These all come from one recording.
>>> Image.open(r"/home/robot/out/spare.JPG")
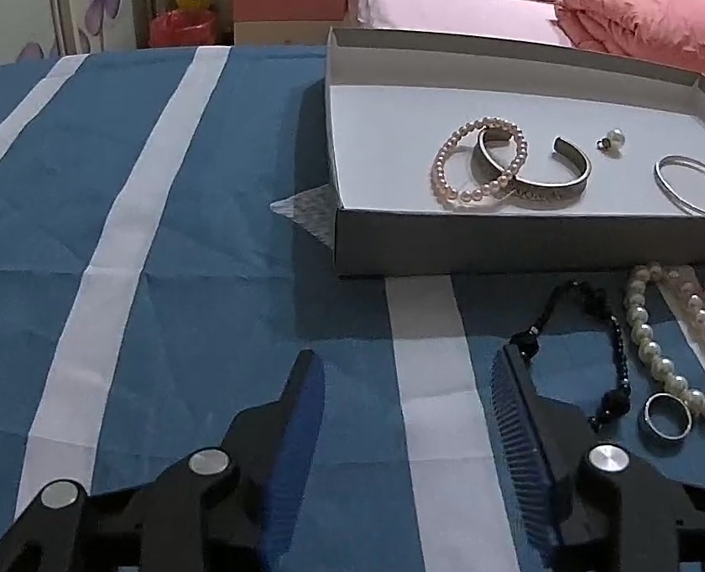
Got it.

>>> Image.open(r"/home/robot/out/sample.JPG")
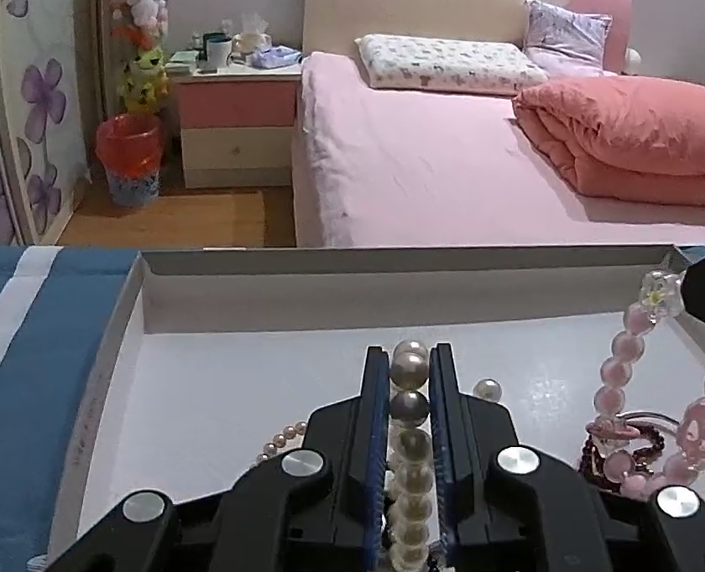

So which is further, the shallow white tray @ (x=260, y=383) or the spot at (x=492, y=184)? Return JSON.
{"value": "spot at (x=492, y=184)"}

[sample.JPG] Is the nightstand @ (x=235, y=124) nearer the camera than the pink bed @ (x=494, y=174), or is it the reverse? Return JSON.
{"value": "pink bed"}

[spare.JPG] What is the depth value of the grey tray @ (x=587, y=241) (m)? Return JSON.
{"value_m": 0.205}

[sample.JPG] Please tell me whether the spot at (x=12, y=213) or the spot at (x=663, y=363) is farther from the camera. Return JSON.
{"value": "spot at (x=12, y=213)"}

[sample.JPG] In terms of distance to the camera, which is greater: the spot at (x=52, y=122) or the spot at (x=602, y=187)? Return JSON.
{"value": "spot at (x=52, y=122)"}

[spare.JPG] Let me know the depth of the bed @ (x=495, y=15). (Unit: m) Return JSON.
{"value_m": 1.411}

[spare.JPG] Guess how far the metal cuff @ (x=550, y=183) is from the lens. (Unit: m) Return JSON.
{"value_m": 0.249}

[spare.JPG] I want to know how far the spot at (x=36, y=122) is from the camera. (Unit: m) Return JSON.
{"value_m": 0.295}

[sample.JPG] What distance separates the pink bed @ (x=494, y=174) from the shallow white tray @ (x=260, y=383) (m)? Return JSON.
{"value_m": 1.071}

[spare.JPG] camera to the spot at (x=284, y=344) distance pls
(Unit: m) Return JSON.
{"value_m": 0.189}

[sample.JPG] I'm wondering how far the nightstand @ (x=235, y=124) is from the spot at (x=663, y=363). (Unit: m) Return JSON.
{"value_m": 1.794}

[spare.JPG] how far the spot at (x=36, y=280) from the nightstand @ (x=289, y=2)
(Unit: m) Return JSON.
{"value_m": 1.866}

